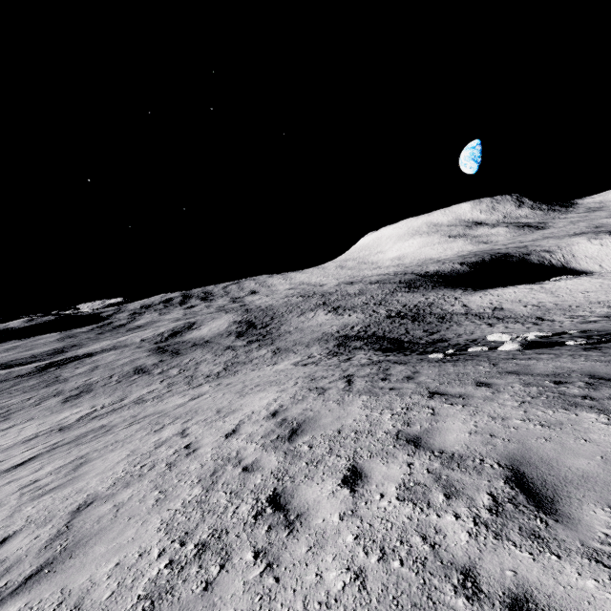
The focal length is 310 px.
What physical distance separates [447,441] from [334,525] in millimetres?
2050

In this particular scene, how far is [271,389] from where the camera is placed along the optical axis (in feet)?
41.1

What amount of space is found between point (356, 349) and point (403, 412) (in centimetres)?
2194

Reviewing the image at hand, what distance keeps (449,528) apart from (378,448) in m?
1.93

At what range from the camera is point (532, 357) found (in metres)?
8.68

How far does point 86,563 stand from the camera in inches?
147

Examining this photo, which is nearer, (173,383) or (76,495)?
(76,495)

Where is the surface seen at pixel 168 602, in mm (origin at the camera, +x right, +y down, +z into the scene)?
(-1262, 2740, 2814)

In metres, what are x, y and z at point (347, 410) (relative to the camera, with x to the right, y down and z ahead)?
(0.94, 2.32, 6.73)

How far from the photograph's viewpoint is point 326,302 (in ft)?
248

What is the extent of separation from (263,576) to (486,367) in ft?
25.2

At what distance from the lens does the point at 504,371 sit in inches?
292

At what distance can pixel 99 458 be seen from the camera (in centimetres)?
873

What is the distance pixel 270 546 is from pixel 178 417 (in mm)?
10090

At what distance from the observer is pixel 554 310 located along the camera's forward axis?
32.6 metres

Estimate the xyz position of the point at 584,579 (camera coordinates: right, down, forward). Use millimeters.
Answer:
(1860, 1822, 2035)

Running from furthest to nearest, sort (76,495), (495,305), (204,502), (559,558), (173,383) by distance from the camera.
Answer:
(495,305), (173,383), (76,495), (204,502), (559,558)

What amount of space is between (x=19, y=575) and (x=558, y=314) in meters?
39.3

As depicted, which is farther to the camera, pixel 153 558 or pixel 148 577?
pixel 153 558

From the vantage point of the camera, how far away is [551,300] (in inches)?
1471

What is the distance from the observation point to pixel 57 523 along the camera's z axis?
199 inches

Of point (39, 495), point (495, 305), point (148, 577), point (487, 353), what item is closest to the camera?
point (148, 577)

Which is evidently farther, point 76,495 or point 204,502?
point 76,495
